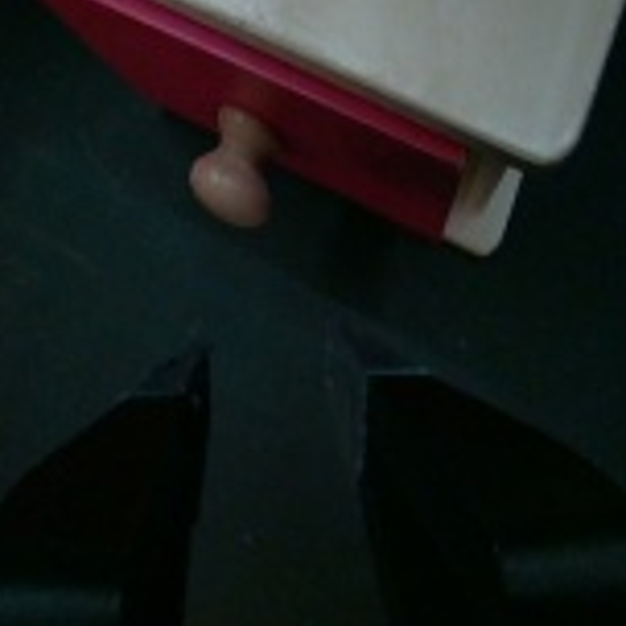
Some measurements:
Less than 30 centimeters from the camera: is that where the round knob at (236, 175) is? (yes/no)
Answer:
yes
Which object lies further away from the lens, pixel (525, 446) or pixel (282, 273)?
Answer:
pixel (282, 273)
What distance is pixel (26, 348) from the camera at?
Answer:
24.6 centimeters
